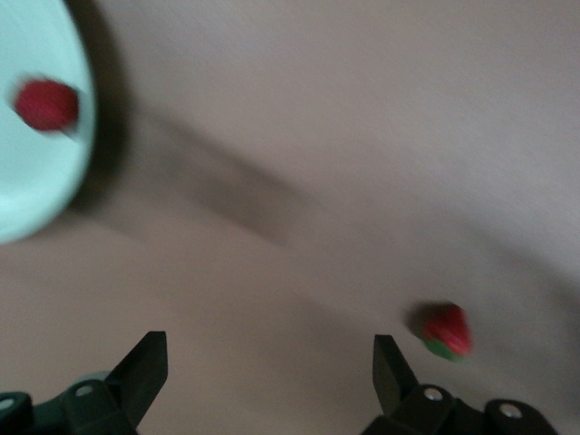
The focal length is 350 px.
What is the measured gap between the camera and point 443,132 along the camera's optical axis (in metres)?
0.21

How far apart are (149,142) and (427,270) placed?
206mm

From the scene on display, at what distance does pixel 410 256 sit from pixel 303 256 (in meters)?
0.07

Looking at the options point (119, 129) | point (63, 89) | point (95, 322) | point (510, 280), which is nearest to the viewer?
point (63, 89)

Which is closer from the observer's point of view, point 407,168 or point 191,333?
point 407,168

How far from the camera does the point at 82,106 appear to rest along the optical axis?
19.5 centimetres

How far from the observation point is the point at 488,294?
254mm

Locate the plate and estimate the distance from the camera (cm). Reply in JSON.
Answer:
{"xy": [27, 181], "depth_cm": 22.2}

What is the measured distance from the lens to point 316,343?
0.27m

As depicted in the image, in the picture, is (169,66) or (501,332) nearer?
(169,66)

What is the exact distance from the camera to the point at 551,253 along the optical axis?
24.1 centimetres

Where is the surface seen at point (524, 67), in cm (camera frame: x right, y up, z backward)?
(13.4, 8.9, -20.1)

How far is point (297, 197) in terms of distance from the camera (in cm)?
23.2

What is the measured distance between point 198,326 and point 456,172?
215 millimetres

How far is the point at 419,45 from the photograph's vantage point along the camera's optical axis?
198 mm

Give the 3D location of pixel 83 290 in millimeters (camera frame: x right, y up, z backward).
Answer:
(-157, -52, -262)

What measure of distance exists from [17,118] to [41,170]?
0.03 m

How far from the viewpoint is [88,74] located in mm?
189
